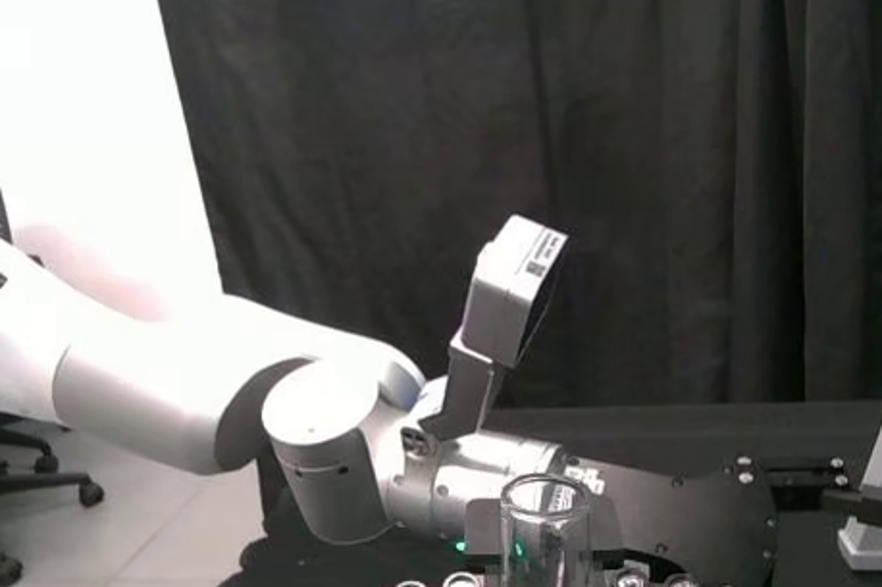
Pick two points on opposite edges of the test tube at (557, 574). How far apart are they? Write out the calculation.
True span ≈ 1.7 cm
Edge pixels: (503, 574), (590, 574)
Span in pixels = 590 - 503 = 87 px
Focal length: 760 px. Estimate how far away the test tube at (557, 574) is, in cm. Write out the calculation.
Depth = focal length × true span / span in pixels = 760 × 1.7 / 87 = 14.9 cm
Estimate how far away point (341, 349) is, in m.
0.419
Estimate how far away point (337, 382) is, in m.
0.387
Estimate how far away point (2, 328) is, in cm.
44.0
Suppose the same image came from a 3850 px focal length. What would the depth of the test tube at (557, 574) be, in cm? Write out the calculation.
Depth = focal length × true span / span in pixels = 3850 × 1.7 / 87 = 75.2 cm
